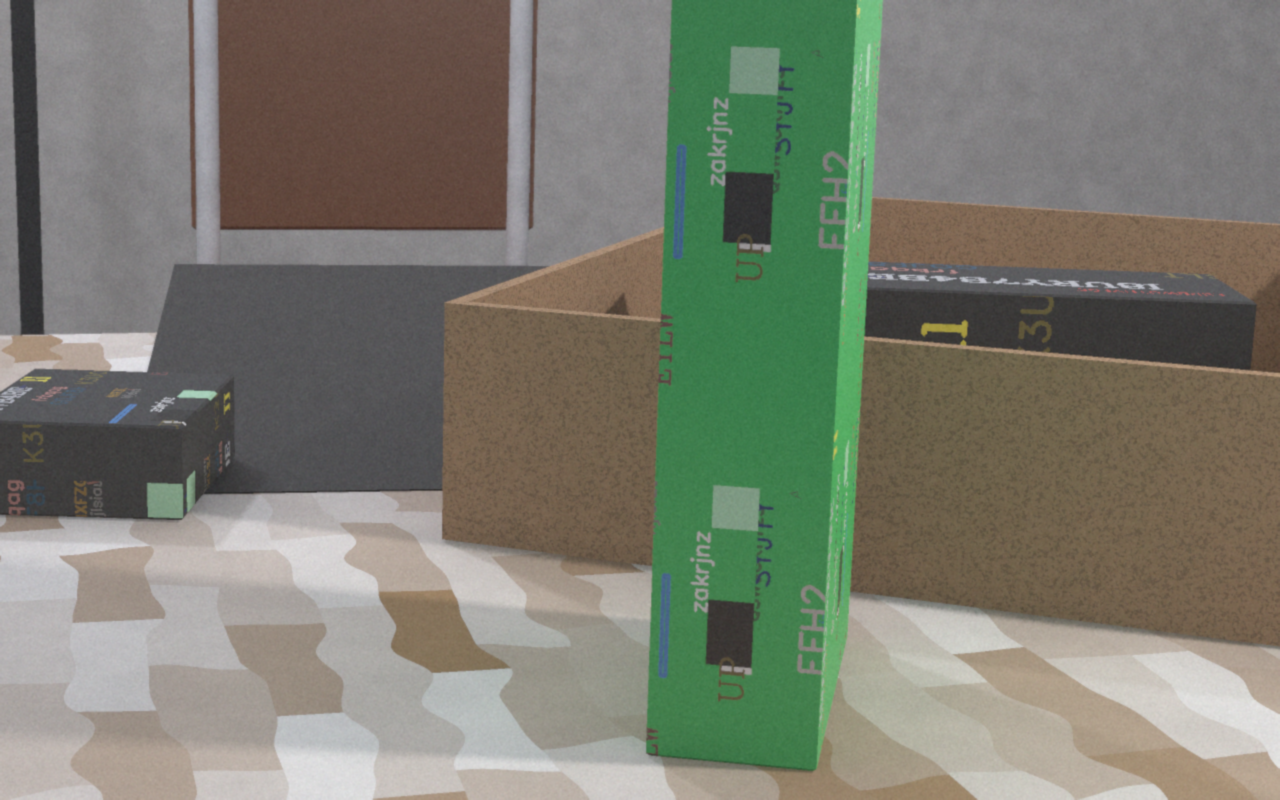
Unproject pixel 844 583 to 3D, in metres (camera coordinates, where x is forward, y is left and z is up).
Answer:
(0.522, -0.053, -0.047)

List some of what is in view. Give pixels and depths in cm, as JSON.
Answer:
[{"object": "box", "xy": [113, 442], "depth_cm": 64.1}]

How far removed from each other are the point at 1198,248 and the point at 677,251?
526 mm

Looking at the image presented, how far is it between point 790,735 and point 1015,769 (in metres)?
0.053

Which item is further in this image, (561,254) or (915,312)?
(561,254)

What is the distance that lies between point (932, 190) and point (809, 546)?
429.4 cm

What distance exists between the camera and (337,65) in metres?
2.455

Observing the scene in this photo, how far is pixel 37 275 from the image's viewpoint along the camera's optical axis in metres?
2.930

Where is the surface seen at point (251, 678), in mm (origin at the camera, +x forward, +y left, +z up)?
(509, 98, -70)

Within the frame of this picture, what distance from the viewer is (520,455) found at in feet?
2.037

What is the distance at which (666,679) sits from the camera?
462 mm

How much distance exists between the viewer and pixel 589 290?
727 mm

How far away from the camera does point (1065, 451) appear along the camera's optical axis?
56.7cm

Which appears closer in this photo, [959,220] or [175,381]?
[175,381]

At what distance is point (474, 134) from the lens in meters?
2.511

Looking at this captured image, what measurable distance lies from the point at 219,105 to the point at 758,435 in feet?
6.847

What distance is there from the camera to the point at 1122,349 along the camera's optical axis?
0.685 meters

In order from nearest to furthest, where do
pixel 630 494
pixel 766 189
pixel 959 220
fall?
1. pixel 766 189
2. pixel 630 494
3. pixel 959 220
